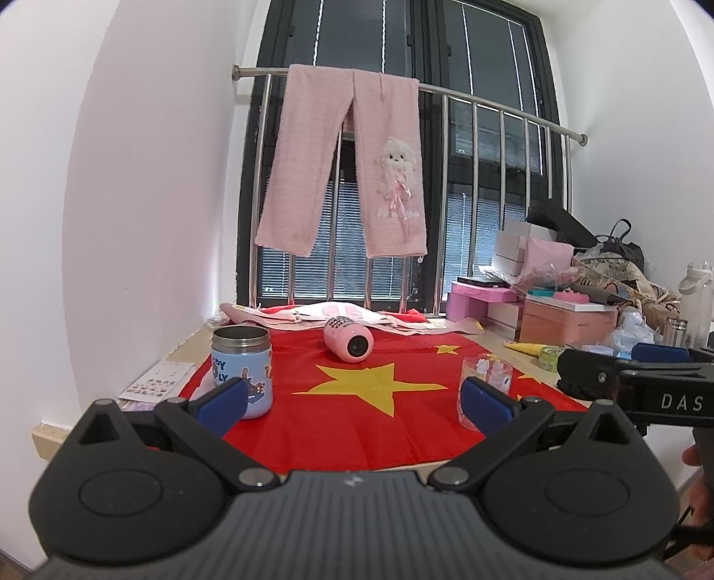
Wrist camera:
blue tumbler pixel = (242,366)
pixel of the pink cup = (349,339)
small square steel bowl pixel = no small square steel bowl visible
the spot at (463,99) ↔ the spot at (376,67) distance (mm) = 386
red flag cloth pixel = (357,402)
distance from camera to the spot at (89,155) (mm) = 286
